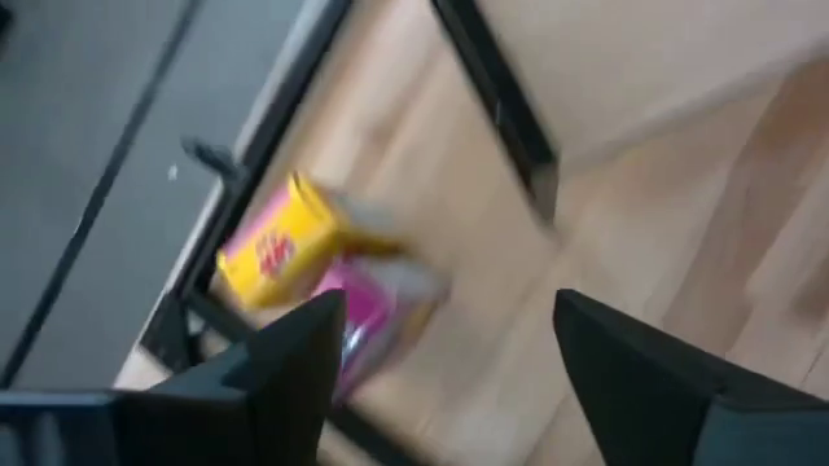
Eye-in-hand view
[INFO] the yellow box at (275,246) sideways distance from gripper: left: 0.088m
[INFO] L/R of the pink box at (381,304) w.r.t. gripper: left
[INFO] the yellow box at (275,246) forward offset from fingertips along the approach axis: 0.117m
[INFO] the pink box at (381,304) depth along approach from the fingertips: 0.094m
